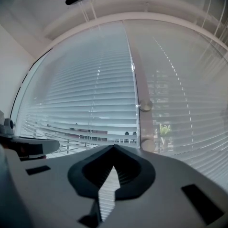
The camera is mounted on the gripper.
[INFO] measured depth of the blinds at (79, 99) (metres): 0.280
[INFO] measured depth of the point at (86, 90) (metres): 0.285
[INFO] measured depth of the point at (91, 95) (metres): 0.272
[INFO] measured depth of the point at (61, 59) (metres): 0.444
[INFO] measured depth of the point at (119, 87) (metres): 0.257
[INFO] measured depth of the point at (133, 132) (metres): 0.210
